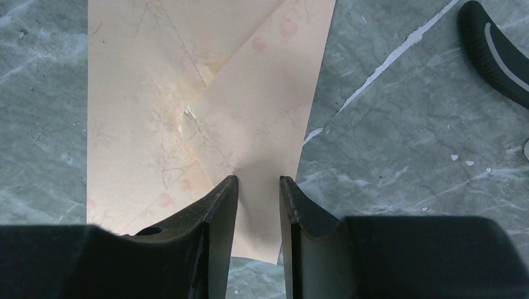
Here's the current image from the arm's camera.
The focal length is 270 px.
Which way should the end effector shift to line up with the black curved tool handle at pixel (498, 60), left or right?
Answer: Right, judging by the image.
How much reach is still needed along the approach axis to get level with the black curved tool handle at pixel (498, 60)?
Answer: About 3.5cm, forward only.
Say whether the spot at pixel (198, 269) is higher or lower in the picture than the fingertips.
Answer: The spot at pixel (198, 269) is lower in the picture.
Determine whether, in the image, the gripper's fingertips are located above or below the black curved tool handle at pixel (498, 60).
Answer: The gripper's fingertips appear below the black curved tool handle at pixel (498, 60) in the image.
